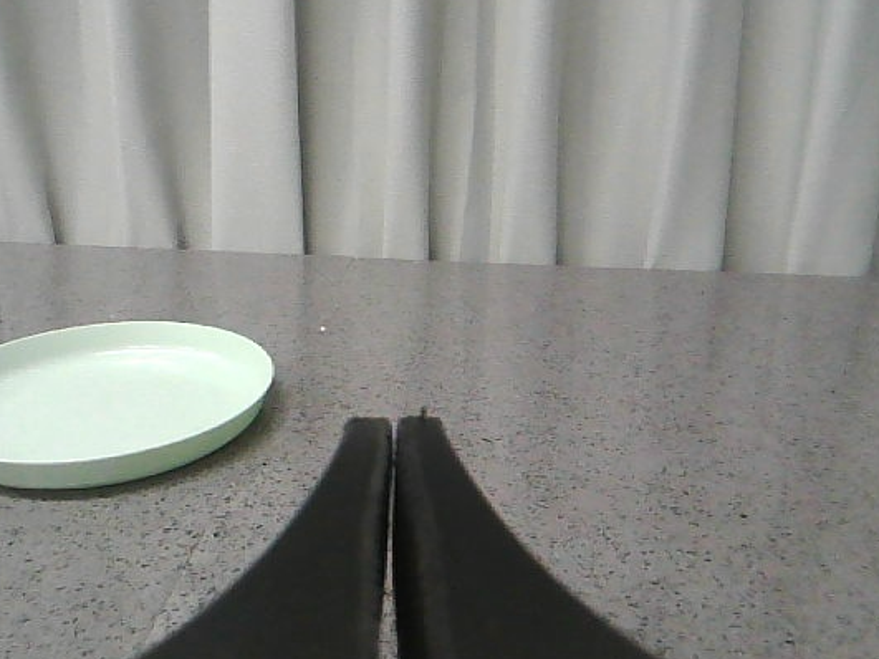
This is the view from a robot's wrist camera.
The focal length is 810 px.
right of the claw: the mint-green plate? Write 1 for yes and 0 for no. 0
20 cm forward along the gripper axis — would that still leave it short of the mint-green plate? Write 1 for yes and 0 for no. 1
